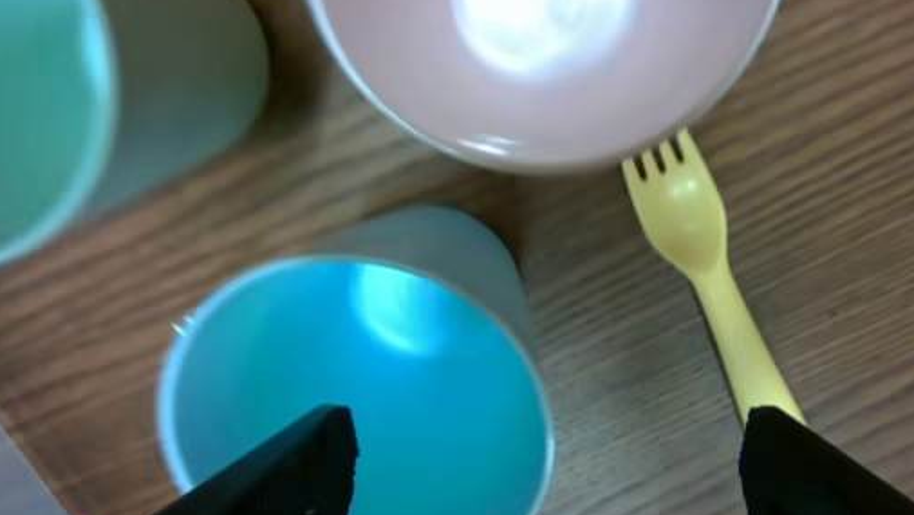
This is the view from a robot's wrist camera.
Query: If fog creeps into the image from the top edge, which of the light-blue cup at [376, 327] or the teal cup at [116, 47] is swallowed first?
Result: The teal cup.
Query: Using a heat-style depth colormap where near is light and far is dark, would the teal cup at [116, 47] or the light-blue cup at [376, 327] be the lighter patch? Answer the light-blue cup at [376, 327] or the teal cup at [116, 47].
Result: The teal cup.
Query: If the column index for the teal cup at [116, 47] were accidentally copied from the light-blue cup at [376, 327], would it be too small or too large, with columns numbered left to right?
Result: Too large.
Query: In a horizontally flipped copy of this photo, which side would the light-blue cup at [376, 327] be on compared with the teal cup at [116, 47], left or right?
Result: Left.
